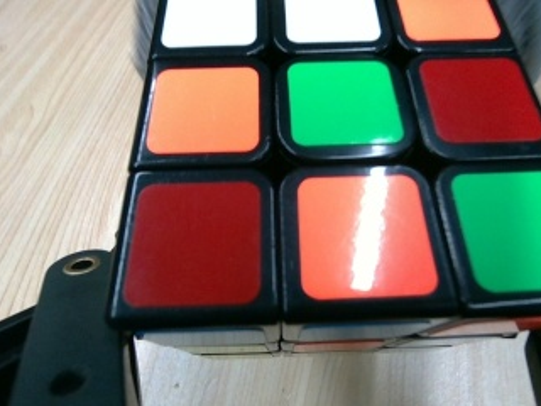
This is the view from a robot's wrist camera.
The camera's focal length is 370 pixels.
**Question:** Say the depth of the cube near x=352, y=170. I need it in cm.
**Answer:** 6.2 centimeters.

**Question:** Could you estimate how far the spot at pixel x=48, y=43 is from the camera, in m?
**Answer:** 0.289 meters.

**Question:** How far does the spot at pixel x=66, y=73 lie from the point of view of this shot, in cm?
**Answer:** 26.5 centimeters.

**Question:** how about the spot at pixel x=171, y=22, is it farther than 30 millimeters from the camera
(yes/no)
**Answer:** Yes.

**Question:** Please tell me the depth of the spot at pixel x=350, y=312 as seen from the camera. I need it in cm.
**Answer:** 5.3 centimeters.

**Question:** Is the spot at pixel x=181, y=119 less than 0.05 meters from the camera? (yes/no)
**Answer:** No.

